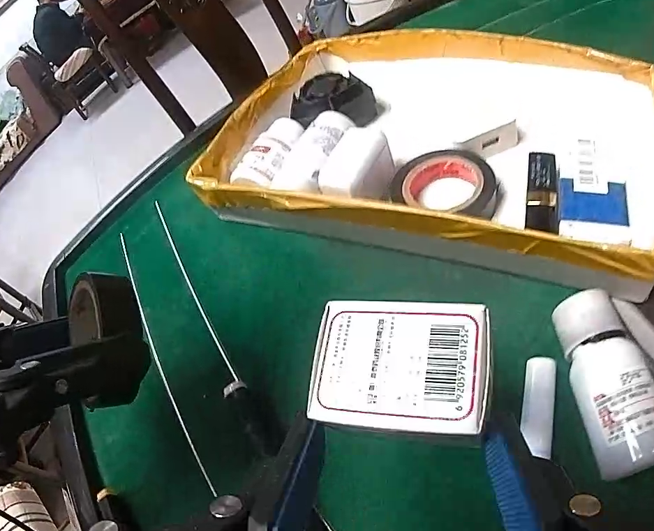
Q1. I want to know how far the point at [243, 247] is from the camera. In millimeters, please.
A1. About 292 millimeters from the camera.

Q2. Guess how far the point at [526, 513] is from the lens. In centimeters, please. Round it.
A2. 7 centimeters, roughly.

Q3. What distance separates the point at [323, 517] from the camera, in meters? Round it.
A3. The camera is 0.17 meters from the point at [323, 517].

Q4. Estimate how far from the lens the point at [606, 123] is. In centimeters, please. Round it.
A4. Maybe 23 centimeters.

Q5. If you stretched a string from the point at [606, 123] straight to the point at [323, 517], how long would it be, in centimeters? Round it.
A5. Straight line: 29 centimeters.

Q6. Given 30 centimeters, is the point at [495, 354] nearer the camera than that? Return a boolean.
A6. True

